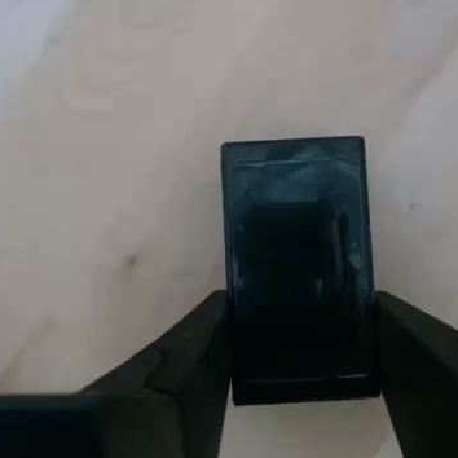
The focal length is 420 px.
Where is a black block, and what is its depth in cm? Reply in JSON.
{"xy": [295, 255], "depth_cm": 9.6}
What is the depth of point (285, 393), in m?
0.10
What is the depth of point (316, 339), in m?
0.10
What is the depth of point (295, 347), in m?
0.10
